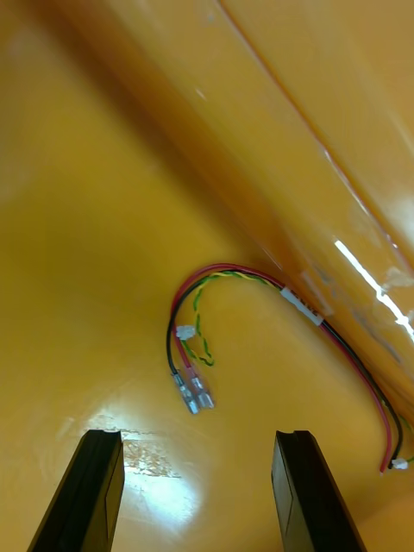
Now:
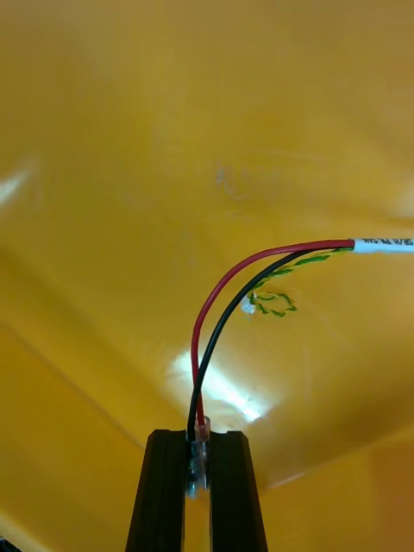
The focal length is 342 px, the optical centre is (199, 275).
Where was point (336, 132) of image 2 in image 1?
[164, 418]
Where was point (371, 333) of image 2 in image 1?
[207, 539]
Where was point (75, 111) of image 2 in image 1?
out of view
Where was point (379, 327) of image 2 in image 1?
[212, 534]
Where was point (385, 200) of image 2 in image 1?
[204, 457]
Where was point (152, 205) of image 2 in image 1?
[22, 463]
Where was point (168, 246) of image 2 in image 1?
[38, 491]
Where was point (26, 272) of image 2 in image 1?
out of view
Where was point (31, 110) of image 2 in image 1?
out of view
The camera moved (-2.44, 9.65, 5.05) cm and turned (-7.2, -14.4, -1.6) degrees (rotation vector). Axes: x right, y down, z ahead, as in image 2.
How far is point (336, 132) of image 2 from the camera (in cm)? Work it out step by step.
Same point in image 1: (164, 418)
Lens distortion: small
Corrected for the turn = (164, 418) rotated by (7.2, 14.4, 1.6) degrees = (247, 370)
Parallax in y = 370 - 132 = 238 px
Pixels from centre = 370 - 275 = 95 px
Depth = (focal length · move down - pixels from centre · move ahead) / parallax = (342 · 9.65 - 95 · 5.05) / 238 = (3300.3 - 479.75) / 238 = 2820.55 / 238 = 11.9 cm
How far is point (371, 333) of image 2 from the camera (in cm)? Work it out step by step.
Same point in image 1: (207, 539)
Lens distortion: small
Corrected for the turn = (207, 539) rotated by (7.2, 14.4, 1.6) degrees = (284, 485)
Parallax in y = 485 - 333 = 152 px
Pixels from centre = 485 - 275 = 210 px
Depth = (focal length · move down - pixels from centre · move ahead) / parallax = (342 · 9.65 - 210 · 5.05) / 152 = (3300.3 - 1060.5) / 152 = 2239.8 / 152 = 14.7 cm
